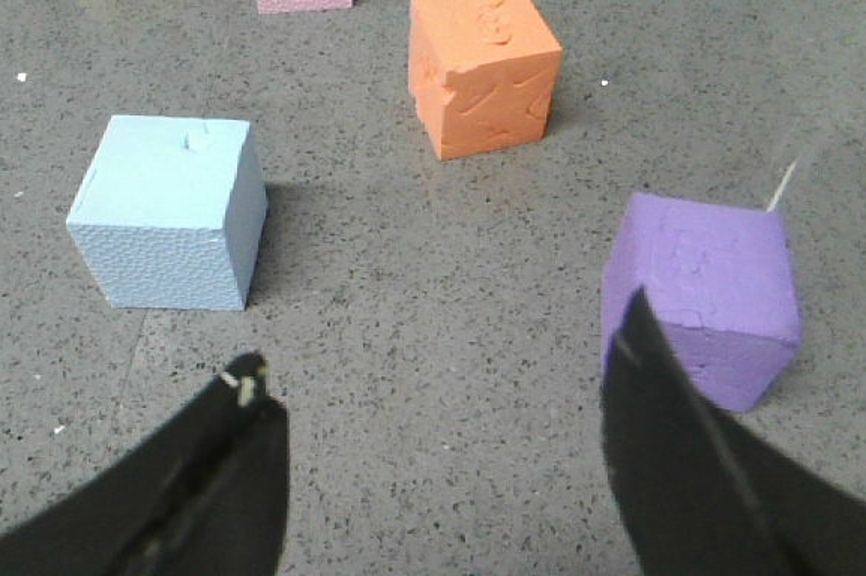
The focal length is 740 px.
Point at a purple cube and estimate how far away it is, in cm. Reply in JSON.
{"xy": [710, 264], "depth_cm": 27.7}
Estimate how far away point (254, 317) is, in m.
0.326
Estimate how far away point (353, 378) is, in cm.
30.8
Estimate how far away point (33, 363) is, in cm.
31.0
